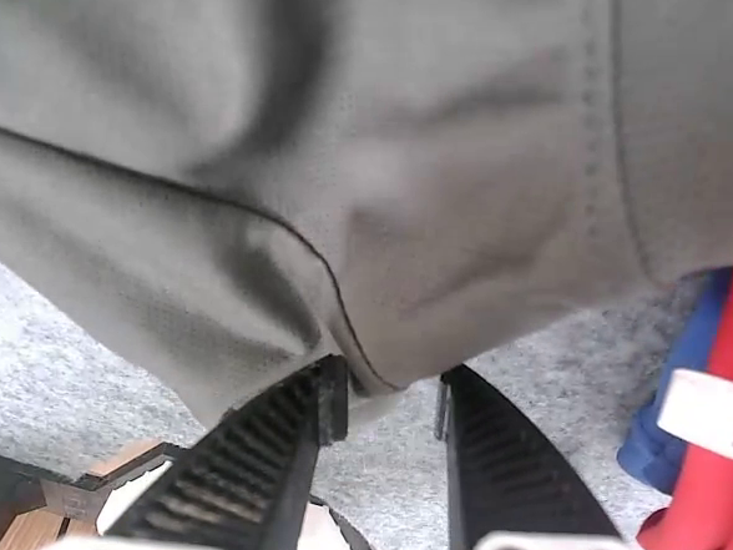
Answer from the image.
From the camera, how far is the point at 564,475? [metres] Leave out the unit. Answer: 0.091
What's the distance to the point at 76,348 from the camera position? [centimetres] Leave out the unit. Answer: 18.4
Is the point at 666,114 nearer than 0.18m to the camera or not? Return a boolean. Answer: true
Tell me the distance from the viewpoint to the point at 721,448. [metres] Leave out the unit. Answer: 0.096
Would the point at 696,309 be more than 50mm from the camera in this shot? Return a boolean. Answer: true
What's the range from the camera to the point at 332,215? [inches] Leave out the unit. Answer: 4.9
